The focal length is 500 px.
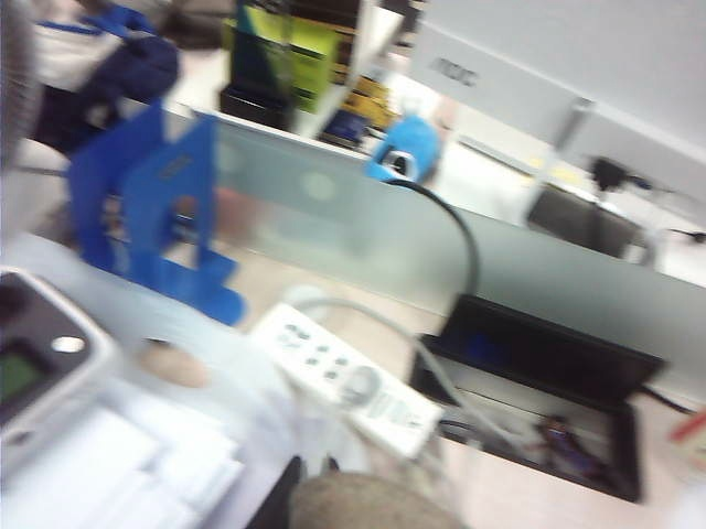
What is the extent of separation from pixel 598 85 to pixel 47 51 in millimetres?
673

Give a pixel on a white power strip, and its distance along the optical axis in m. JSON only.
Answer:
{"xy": [348, 380], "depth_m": 0.471}

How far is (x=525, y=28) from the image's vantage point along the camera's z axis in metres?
0.570

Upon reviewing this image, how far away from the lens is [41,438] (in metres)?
0.353

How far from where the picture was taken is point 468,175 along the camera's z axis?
73.7cm

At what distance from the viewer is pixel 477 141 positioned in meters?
0.776

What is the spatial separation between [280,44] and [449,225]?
0.317 m

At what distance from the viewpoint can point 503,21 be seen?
0.577 meters

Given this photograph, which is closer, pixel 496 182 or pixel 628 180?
pixel 628 180

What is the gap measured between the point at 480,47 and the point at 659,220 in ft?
1.193

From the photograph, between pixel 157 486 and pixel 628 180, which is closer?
pixel 157 486

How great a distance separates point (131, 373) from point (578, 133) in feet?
1.774

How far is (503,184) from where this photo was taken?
73.6 cm

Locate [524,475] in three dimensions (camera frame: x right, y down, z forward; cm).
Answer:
(16.2, 21.0, 50.3)

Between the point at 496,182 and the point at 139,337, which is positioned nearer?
the point at 139,337

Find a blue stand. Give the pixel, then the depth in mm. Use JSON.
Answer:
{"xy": [156, 209], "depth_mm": 450}

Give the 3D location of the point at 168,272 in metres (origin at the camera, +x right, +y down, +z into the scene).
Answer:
(-0.201, 0.007, 0.519)

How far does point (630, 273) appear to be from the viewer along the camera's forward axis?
1.614 ft

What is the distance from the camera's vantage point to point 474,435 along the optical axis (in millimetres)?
520
